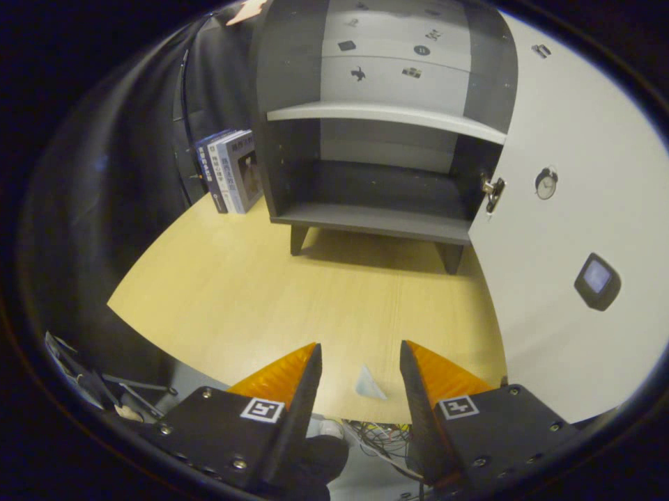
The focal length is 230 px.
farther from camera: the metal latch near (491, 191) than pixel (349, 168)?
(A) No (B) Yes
(A) No
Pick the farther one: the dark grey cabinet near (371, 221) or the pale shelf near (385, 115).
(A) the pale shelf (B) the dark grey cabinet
(B) the dark grey cabinet
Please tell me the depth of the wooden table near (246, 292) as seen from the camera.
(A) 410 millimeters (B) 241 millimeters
(A) 410 millimeters
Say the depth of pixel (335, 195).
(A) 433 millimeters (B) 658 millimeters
(A) 433 millimeters
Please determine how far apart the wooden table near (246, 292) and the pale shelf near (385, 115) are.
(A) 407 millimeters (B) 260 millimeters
(A) 407 millimeters
